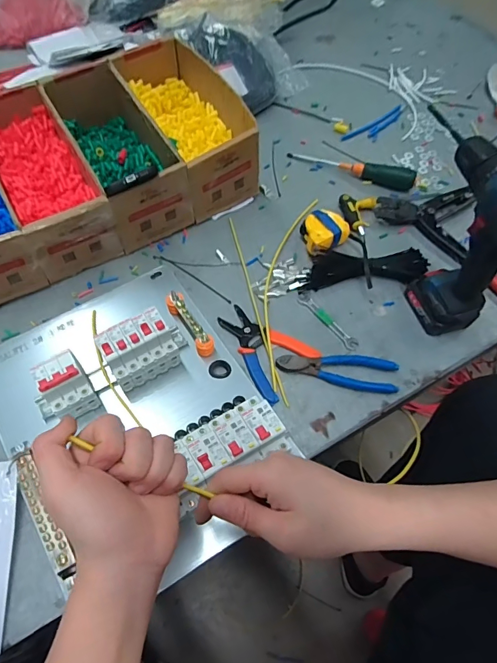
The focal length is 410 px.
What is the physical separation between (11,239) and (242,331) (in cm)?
34.1

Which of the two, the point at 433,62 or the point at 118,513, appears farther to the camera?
the point at 433,62

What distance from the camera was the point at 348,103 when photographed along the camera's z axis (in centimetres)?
94.8

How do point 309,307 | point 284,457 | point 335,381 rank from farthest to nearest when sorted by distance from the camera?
1. point 309,307
2. point 335,381
3. point 284,457

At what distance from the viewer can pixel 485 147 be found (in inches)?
21.20

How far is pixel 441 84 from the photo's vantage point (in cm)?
99.3

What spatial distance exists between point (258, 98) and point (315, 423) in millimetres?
701

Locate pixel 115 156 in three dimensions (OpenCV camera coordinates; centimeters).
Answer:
(-23.0, -29.2, 73.2)

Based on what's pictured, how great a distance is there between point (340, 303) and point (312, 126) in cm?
42.7

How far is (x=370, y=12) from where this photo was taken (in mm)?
1147

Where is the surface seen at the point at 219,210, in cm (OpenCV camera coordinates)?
(-5.3, -20.0, 73.9)

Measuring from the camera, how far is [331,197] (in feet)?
2.561

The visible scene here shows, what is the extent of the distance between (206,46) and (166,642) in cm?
117.3

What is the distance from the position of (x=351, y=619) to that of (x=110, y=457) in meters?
0.771

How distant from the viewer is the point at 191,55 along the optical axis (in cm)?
79.9

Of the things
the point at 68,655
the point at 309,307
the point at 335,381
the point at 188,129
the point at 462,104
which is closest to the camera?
the point at 68,655

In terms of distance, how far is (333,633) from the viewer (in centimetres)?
76.3

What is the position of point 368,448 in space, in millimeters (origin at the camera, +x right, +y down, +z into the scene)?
(291, 291, 998)

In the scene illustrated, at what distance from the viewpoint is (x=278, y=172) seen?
817 mm

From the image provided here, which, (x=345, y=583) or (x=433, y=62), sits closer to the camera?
(x=345, y=583)

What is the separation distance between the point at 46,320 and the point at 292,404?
391 millimetres

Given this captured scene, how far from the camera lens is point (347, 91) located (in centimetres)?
97.1

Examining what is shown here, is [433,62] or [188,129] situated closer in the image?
[188,129]
